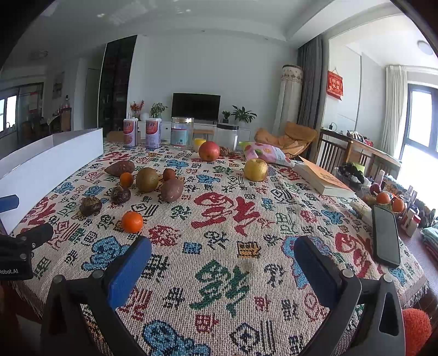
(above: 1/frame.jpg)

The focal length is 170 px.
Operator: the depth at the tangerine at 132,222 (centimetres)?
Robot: about 20.6 centimetres
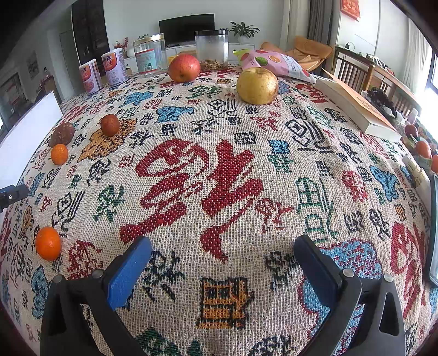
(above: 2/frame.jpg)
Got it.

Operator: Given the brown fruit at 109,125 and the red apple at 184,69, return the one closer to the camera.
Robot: the brown fruit
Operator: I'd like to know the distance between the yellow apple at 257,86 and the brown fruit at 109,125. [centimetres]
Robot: about 20.8 centimetres
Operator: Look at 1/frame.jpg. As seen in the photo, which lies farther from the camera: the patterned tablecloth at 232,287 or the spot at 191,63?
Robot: the spot at 191,63
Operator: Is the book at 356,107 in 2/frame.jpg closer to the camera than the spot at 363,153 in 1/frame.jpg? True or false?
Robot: true
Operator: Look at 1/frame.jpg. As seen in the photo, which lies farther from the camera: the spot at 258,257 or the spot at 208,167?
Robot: the spot at 208,167
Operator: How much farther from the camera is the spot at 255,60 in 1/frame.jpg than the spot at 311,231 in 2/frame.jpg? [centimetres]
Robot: 227.8 centimetres
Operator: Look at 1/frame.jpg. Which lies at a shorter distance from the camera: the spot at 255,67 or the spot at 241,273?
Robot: the spot at 241,273
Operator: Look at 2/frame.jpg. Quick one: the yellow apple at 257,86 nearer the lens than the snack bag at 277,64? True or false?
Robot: true
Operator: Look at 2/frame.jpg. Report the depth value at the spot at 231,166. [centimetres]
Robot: about 15.3 centimetres
